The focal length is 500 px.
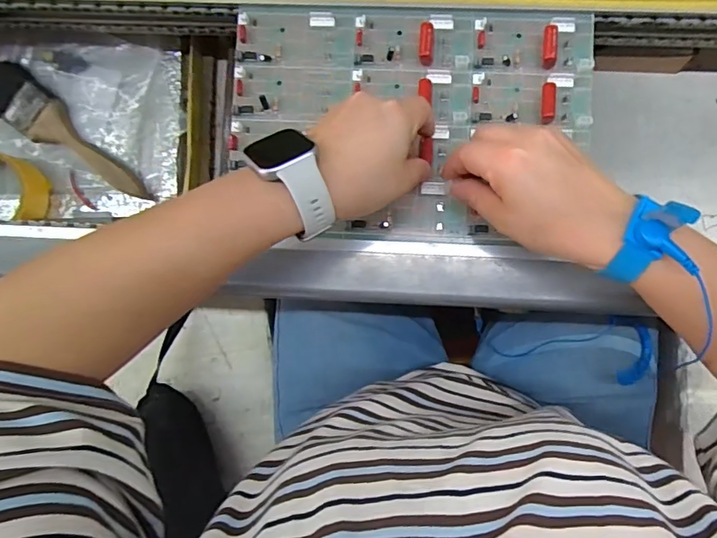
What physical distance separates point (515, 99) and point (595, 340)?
0.267m

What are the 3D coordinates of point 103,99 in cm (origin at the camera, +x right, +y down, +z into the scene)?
(-24.7, -16.7, 51.6)

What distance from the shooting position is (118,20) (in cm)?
45.6

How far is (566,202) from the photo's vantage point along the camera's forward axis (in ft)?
0.898

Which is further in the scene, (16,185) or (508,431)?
(16,185)

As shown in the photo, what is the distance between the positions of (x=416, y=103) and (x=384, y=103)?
1.12 inches

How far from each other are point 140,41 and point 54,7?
2.99 inches

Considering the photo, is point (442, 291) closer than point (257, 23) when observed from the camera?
Yes

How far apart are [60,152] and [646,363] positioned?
63.6 cm

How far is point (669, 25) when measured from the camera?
37.0 cm

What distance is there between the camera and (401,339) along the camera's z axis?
541 mm

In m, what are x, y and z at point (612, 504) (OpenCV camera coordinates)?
(0.128, 0.118, 0.238)

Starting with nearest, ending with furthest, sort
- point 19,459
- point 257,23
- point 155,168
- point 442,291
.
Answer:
point 19,459 < point 442,291 < point 257,23 < point 155,168

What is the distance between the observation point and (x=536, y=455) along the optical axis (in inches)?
10.39

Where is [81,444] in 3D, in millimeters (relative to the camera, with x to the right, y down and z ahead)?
(-130, 83, 253)

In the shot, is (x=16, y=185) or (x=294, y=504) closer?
(x=294, y=504)

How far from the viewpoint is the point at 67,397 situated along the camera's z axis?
0.279 metres

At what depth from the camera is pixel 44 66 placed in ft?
1.737

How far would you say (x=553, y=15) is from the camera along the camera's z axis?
37.6 cm

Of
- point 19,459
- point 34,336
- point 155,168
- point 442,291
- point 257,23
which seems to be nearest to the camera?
point 19,459

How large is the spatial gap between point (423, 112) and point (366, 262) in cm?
12.1

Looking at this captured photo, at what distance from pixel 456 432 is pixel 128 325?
0.197 m

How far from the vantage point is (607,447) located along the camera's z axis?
283 millimetres
